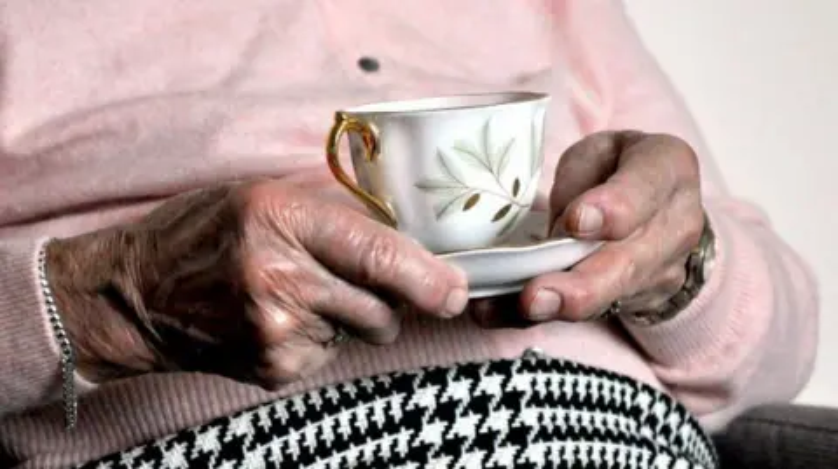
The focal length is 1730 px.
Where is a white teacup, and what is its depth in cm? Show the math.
Position in the image: (446, 164)
Opposite edges: (329, 163), (540, 166)
Size in the image = sqrt((540 - 329)**2 + (166 - 163)**2) = 211 px
Real size ~ 9.6 cm
Distance from the camera = focal length * real size / size in the image = 1730 * 9.6 / 211 = 78.7 cm
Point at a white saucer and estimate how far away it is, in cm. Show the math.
Position in the image: (519, 258)
Opposite edges: (467, 274), (599, 241)
Size in the image = sqrt((599 - 467)**2 + (274 - 241)**2) = 136 px
Real size ~ 5.9 cm
Distance from the camera = focal length * real size / size in the image = 1730 * 5.9 / 136 = 75.1 cm
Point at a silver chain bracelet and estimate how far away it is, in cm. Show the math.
Position in the image: (61, 346)
Opposite edges: (44, 244), (74, 428)
Size in the image = sqrt((74 - 44)**2 + (428 - 244)**2) = 186 px
Real size ~ 8.7 cm
Distance from the camera = focal length * real size / size in the image = 1730 * 8.7 / 186 = 80.9 cm
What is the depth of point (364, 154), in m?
0.79
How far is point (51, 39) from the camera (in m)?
0.90
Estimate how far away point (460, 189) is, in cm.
78.3
